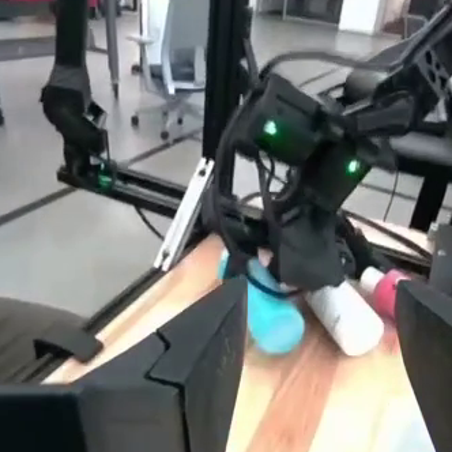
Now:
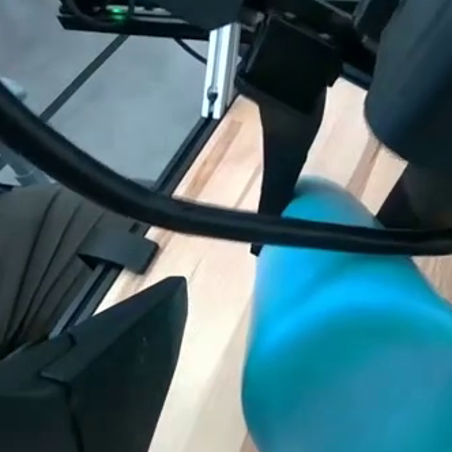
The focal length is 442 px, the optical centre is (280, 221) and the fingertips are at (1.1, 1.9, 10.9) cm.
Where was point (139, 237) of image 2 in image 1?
[90, 336]
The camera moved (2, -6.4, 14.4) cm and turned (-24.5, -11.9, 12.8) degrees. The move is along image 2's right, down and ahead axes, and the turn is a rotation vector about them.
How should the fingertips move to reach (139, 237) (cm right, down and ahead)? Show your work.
Same point in image 1: (90, 336)
Lens distortion: small
Corrected for the turn = (90, 336) rotated by (24.5, 11.9, -12.8) degrees = (203, 170)
Disparity in y = 170 - 237 = -67 px
Pixels from centre = 170 - 221 = -51 px
Depth = (focal length * move down - pixels from centre * move ahead) / disparity = (442 * (-6.4) - (-51) * 14.4) / (-67) = (-2828.8 - (-734.4)) / (-67) = -2094.4 / (-67) = 31.3 cm
Right of the camera = (x - centre x) * depth / focal length = (139 - 280) * 31.3 / 442 = -10.0 cm
Down from the camera = (y - centre y) * depth / focal length = (237 - 221) * 31.3 / 442 = 1.1 cm
From the fingertips = (right, down, depth) - fingertips = (-10.0, 1.1, 31.3) - (1.1, 1.9, 10.9) = (-11.1, -0.8, 20.4) cm
Would the fingertips close on that exact spot? no
